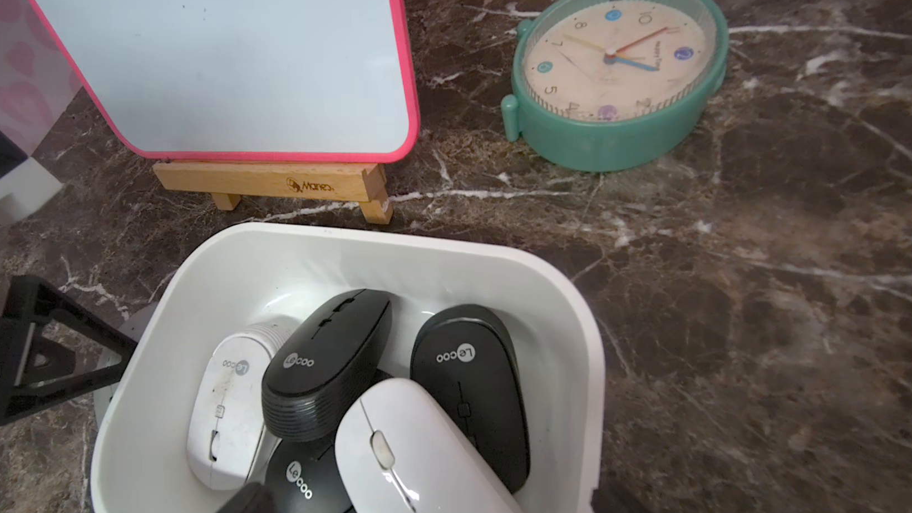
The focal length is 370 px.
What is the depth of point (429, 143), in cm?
30.5
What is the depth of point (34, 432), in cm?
31.0
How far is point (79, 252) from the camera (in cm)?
38.7
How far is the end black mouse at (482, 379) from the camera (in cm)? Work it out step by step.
Physical size ≈ 7.4 cm
Opposite edges: (429, 319), (527, 431)
Size in the image = √((527 − 429)² + (431 − 319)²) = 149 px
Distance from the camera = focal length × physical size ÷ size in the image = 370 × 7.4 ÷ 149 = 18.4 cm
